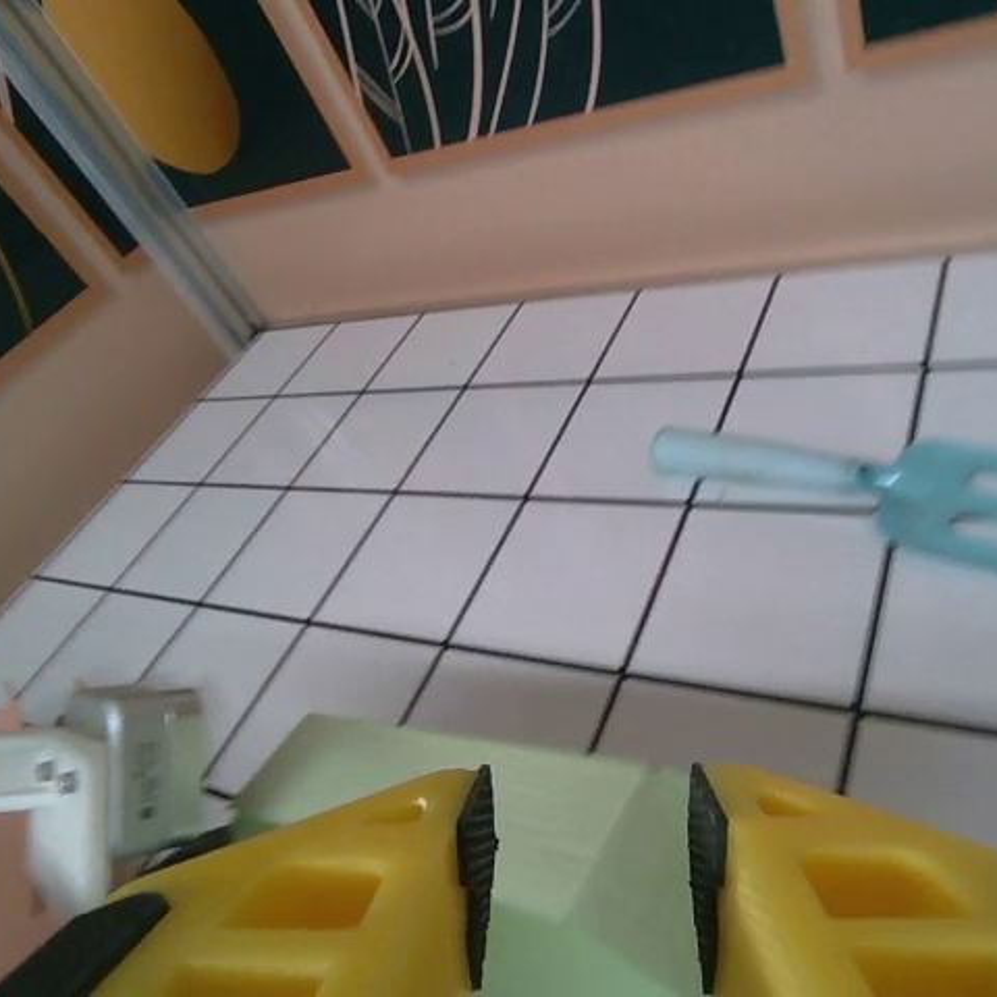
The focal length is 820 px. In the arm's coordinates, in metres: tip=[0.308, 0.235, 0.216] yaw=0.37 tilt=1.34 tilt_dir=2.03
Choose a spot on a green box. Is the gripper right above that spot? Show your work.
Green box: pixel (574, 823)
Going straight down, the gripper lands: below the image
Error right in the image ≈ -0.030 m
Error up in the image ≈ 0.038 m
Image right, in the arm's axes = (cos(yaw), sin(yaw)) = (cos(0.37), sin(0.37)) = (0.932, 0.362)
Image up, in the arm's axes = (-sin(yaw), cos(yaw)) = (-0.362, 0.932)
Move = error right × image right + error up × image up = -0.030 × (0.932, 0.362) + 0.038 × (-0.362, 0.932) = (-0.042, 0.025) m
Target = tip + move = (0.308, 0.235) + (-0.042, 0.025) = (0.266, 0.260) m
Length of the move = √((-0.042)² + 0.025²) = 0.049 m
Lined up (within 0.02 m)? 0.049 ≥ 0.02, so no
